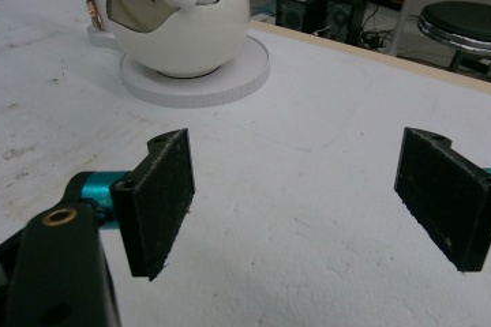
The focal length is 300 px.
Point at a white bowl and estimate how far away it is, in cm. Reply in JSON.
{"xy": [195, 41], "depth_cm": 25.6}
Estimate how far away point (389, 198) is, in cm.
22.0
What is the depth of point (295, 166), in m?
0.24
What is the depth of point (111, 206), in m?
0.08
